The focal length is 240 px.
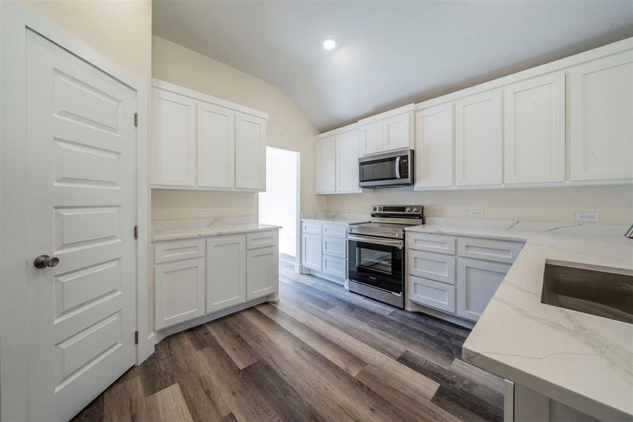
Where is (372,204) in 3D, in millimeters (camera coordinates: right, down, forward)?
(885, -105, 3732)

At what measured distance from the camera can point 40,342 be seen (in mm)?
1241

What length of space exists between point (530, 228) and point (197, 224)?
362 cm

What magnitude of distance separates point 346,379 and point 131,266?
1.79m

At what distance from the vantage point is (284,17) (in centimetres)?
243

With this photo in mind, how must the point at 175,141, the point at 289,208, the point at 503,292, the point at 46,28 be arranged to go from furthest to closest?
the point at 289,208
the point at 175,141
the point at 46,28
the point at 503,292

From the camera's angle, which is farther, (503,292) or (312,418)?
(312,418)

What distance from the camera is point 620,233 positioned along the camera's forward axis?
6.61ft

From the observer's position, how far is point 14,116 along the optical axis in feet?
3.68

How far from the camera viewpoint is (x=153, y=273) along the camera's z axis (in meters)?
2.05

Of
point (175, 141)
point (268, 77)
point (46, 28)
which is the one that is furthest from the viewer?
point (268, 77)

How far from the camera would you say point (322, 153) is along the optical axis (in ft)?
13.5

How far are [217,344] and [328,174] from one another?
283 cm

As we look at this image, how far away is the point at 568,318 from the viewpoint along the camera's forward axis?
63 cm

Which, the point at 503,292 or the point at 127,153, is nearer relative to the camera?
the point at 503,292

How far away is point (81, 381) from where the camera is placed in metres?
1.44

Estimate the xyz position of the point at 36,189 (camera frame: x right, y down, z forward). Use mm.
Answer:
(-1444, -111, 1224)

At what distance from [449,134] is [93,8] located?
317cm

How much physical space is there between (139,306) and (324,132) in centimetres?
357

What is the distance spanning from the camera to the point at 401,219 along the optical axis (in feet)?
10.8

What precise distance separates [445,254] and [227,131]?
2.73m

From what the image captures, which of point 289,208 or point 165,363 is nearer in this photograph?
point 165,363

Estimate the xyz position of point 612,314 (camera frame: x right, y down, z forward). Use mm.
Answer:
(1252, 436, 1003)
